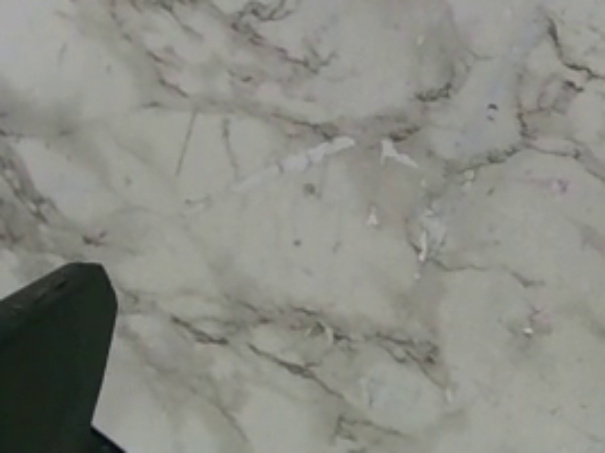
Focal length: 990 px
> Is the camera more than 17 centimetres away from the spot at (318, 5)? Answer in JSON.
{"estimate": true}
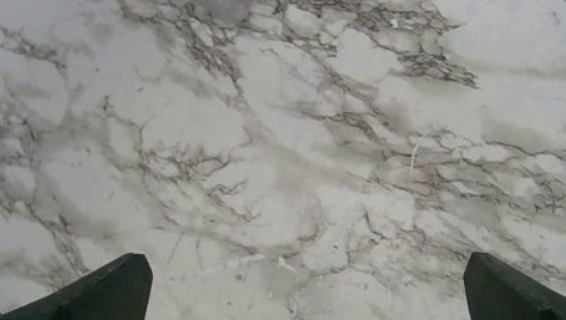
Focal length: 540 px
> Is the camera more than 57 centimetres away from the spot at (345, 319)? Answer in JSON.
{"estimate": false}
